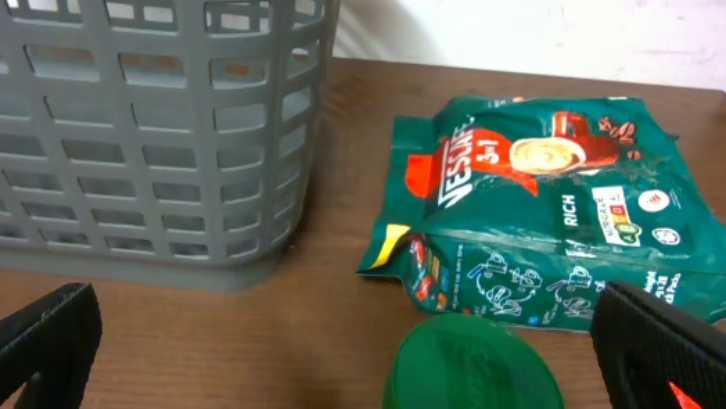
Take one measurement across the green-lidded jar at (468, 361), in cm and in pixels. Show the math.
True size ≈ 6.0 cm
Endpoints: (395, 361), (542, 361)
Size in the image = 542 − 395 = 147 px
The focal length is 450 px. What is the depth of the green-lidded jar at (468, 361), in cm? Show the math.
Depth = focal length × true size ÷ size in the image = 450 × 6.0 ÷ 147 = 18.4 cm
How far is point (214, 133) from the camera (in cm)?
20.3
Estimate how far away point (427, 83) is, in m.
0.570
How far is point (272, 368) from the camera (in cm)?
25.4
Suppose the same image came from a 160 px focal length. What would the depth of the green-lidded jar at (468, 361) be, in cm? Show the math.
Depth = focal length × true size ÷ size in the image = 160 × 6.0 ÷ 147 = 6.5 cm
